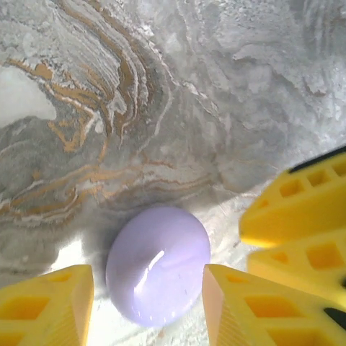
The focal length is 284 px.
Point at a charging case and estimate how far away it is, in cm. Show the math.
Position in the image: (158, 265)
Edge pixels: (139, 324), (173, 208)
Size in the image = sqrt((173 - 139)^2 + (324 - 208)^2) = 121 px
Real size: about 4.7 cm
Distance = focal length * real size / size in the image = 284 * 4.7 / 121 = 11.0 cm
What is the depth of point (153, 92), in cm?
11.7
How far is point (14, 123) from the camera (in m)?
0.086
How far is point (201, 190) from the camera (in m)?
0.145
